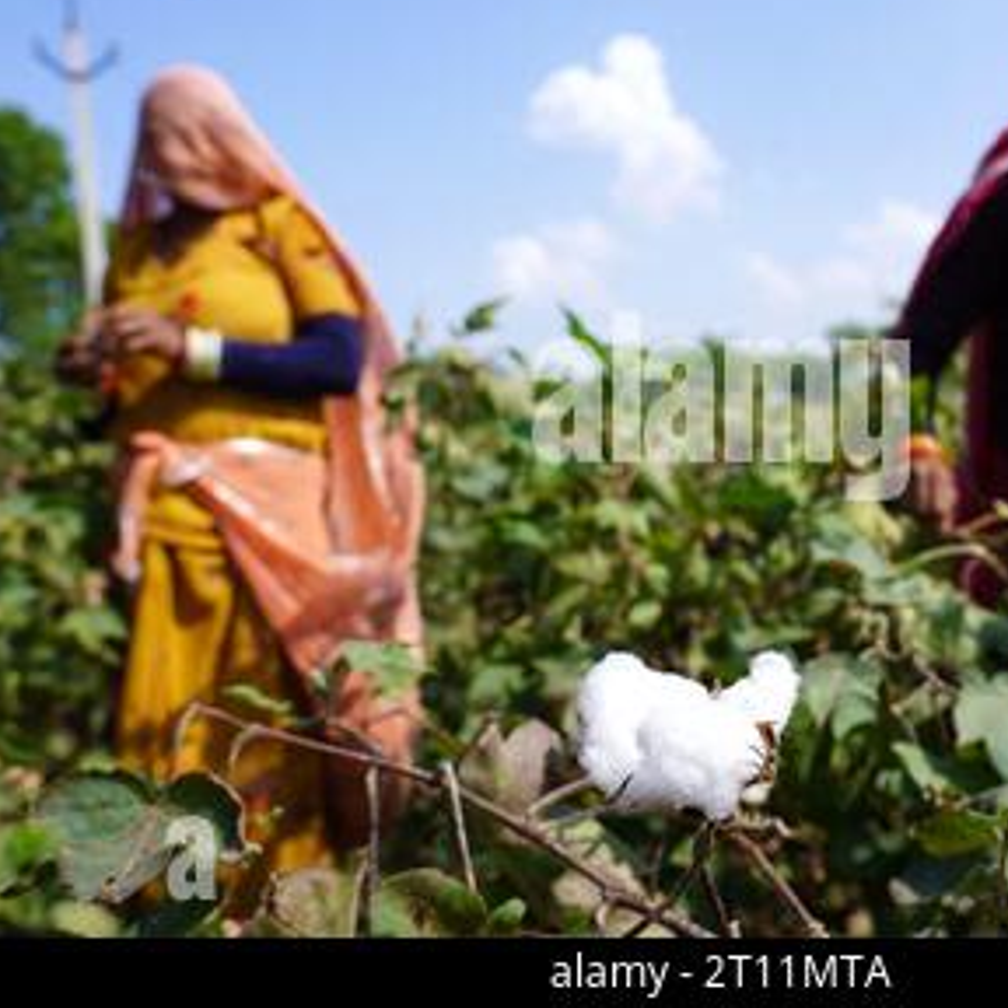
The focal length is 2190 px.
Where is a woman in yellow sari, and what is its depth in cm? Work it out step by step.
Position in the image: (243, 460)
Endpoints: (208, 75), (285, 866)
Size in pixels = sqrt((285 - 208)^2 + (866 - 75)^2) = 795 px
Real size: about 126.8 cm
Depth = focal length * real size / size in pixels = 2190 * 126.8 / 795 = 349.3 cm
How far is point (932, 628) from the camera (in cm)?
255.6
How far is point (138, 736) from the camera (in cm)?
346.2
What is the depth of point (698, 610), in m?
3.10
